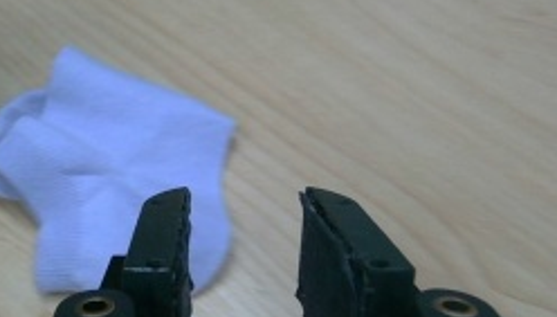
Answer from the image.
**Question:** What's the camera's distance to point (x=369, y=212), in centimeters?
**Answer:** 19.5 centimetres.

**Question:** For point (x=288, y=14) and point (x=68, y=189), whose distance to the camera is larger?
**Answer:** Point (x=288, y=14).

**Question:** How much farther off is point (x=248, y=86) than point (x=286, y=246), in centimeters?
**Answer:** 5.3 centimetres.

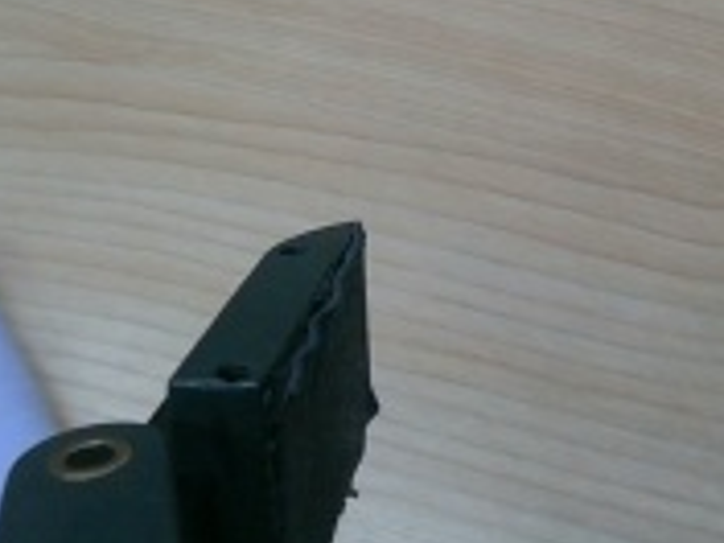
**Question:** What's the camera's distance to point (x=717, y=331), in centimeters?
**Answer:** 16.0 centimetres.

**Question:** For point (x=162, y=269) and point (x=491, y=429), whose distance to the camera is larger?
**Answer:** Point (x=162, y=269).

